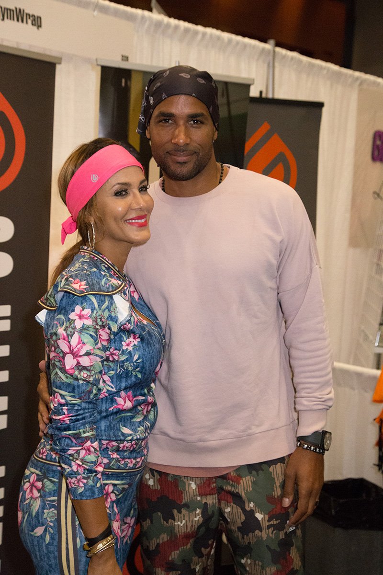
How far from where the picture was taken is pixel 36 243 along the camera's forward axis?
230 centimetres

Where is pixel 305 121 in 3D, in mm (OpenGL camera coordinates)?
(570, 829, -2885)

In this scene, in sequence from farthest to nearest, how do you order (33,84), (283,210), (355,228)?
(355,228) > (33,84) > (283,210)

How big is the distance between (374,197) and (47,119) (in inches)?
85.1

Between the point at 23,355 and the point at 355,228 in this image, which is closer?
the point at 23,355

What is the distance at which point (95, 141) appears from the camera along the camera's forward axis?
1.52 metres

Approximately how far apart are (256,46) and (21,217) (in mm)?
1596

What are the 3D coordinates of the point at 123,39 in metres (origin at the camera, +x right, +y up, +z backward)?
(-0.29, 1.07, -2.49)

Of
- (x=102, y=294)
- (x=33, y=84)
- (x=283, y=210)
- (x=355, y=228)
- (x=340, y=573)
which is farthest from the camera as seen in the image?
(x=355, y=228)

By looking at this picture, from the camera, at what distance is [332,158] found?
11.5ft

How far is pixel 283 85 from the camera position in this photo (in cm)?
319

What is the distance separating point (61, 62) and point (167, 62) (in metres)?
0.62

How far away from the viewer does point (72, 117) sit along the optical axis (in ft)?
8.39

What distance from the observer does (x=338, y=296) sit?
362 centimetres

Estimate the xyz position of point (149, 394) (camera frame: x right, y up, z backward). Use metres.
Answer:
(-0.11, -0.28, -1.51)

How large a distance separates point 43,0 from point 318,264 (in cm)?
154

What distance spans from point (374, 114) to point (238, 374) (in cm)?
253

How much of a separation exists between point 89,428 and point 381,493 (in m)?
2.05

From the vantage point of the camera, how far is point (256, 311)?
1589mm

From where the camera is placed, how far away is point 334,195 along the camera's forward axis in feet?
11.7

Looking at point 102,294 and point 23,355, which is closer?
point 102,294

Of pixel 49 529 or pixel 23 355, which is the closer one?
pixel 49 529

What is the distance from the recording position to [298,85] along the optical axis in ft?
10.7
